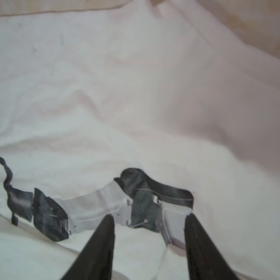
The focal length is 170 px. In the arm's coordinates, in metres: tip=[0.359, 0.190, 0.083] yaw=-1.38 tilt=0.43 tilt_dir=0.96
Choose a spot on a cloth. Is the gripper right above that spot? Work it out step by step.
Cloth: pixel (89, 77)
Spot straight below the gripper: (169, 169)
Gap right in the image ≈ -0.079 m
Gap up in the image ≈ 0.080 m
Image right, in the arm's axes = (cos(yaw), sin(yaw)) = (cos(-1.38), sin(-1.38)) = (0.190, -0.982)
Image up, in the arm's axes = (-sin(yaw), cos(yaw)) = (0.982, 0.190)
Move = gap right * image right + gap up * image up = -0.079 * (0.190, -0.982) + 0.080 * (0.982, 0.190) = (0.064, 0.093) m
New position = tip + move = (0.359, 0.190) + (0.064, 0.093) = (0.423, 0.283) m
Length of the move = sqrt(0.064^2 + 0.093^2) = 0.113 m
Lined up (within 0.02 m)? 0.113 >= 0.02, so no
